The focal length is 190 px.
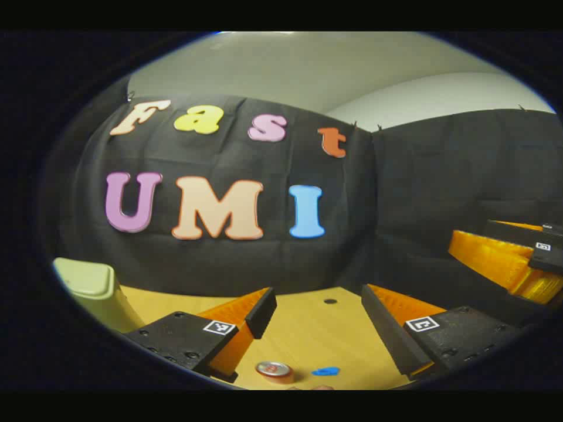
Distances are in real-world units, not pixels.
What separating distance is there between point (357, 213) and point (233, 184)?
54.1 cm

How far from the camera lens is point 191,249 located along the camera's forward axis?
60.9 cm

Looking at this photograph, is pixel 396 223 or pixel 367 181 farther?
pixel 367 181

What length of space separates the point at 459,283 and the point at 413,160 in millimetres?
627

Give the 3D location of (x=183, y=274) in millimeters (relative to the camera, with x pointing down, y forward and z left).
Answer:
(263, 596, 382)

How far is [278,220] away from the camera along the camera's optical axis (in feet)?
2.33

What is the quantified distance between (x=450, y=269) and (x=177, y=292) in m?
1.05

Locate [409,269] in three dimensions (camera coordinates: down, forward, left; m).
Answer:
(0.268, 0.562, -0.489)

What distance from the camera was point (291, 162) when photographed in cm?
73.1

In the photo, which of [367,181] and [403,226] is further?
[367,181]

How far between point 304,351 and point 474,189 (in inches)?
33.85

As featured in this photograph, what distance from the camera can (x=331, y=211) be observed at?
2.490 feet

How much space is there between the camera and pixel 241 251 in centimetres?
66.1

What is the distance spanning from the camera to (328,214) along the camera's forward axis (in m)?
0.76

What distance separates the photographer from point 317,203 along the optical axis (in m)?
0.75

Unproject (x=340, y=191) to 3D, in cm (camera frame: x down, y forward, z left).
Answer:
(-9.9, 77.8, -25.6)

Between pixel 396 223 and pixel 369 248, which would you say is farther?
pixel 369 248

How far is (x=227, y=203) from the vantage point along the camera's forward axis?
0.66 metres

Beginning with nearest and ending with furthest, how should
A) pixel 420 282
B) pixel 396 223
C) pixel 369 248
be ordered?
pixel 420 282
pixel 396 223
pixel 369 248

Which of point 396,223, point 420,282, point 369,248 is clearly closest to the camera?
point 420,282

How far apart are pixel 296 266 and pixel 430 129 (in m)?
0.93

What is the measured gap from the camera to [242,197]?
2.205ft

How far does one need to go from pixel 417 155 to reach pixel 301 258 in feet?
2.35
